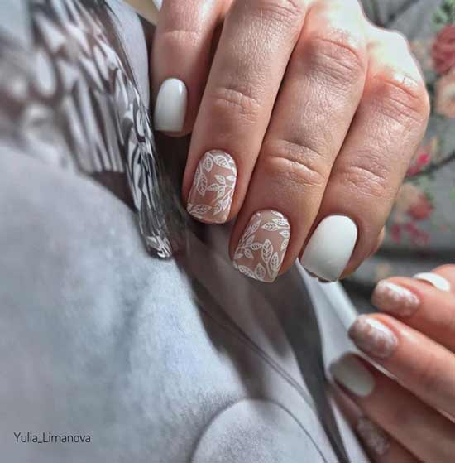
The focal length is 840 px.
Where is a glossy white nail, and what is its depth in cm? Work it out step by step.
Pixel: (330, 248)
Opposite edges: (316, 276), (346, 217)
Apparent size = sqrt((346 - 316)^2 + (276 - 217)^2) = 66 px
Real size ≈ 1.2 cm
Depth = focal length * real size / apparent size = 840 * 1.2 / 66 = 15.3 cm
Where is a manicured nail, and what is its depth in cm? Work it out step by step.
Pixel: (263, 246)
Opposite edges: (251, 277), (275, 211)
Apparent size = sqrt((275 - 251)^2 + (277 - 211)^2) = 70 px
Real size ≈ 1.2 cm
Depth = focal length * real size / apparent size = 840 * 1.2 / 70 = 14.4 cm
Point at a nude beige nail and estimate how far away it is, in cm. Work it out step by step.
Pixel: (213, 188)
Opposite edges: (205, 222), (220, 150)
Apparent size = sqrt((220 - 205)^2 + (222 - 150)^2) = 74 px
Real size ≈ 1.3 cm
Depth = focal length * real size / apparent size = 840 * 1.3 / 74 = 14.8 cm
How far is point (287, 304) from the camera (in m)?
0.168
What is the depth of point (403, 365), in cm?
16.9
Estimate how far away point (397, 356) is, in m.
0.168
